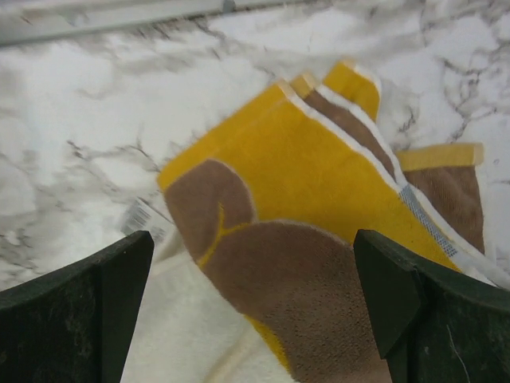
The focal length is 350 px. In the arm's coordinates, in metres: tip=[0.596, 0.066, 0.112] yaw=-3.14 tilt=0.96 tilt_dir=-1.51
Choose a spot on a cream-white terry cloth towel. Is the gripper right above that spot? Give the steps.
Cream-white terry cloth towel: pixel (198, 345)
Spot straight below the gripper: (263, 232)
Error right in the image ≈ -0.039 m
Error up in the image ≈ -0.065 m
Image right, in the arm's axes = (cos(yaw), sin(yaw)) = (cos(-3.14), sin(-3.14)) = (-1.000, -0.002)
Image up, in the arm's axes = (-sin(yaw), cos(yaw)) = (0.002, -1.000)
Move = error right * image right + error up * image up = -0.039 * (-1.000, -0.002) + (-0.065) * (0.002, -1.000) = (0.039, 0.065) m
New position = tip + move = (0.596, 0.066) + (0.039, 0.065) = (0.635, 0.131) m
Length of the move = sqrt(0.039^2 + 0.065^2) = 0.076 m
Lined up (within 0.02 m)? 0.076 >= 0.02, so no
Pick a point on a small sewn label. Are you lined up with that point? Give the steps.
Small sewn label: pixel (143, 219)
Spot straight below the gripper: (263, 232)
Error right in the image ≈ -0.091 m
Error up in the image ≈ 0.008 m
Image right, in the arm's axes = (cos(yaw), sin(yaw)) = (cos(-3.14), sin(-3.14)) = (-1.000, -0.002)
Image up, in the arm's axes = (-sin(yaw), cos(yaw)) = (0.002, -1.000)
Move = error right * image right + error up * image up = -0.091 * (-1.000, -0.002) + 0.008 * (0.002, -1.000) = (0.091, -0.008) m
New position = tip + move = (0.596, 0.066) + (0.091, -0.008) = (0.687, 0.058) m
Length of the move = sqrt(0.091^2 + (-0.008)^2) = 0.091 m
Lined up (within 0.02 m)? 0.091 >= 0.02, so no
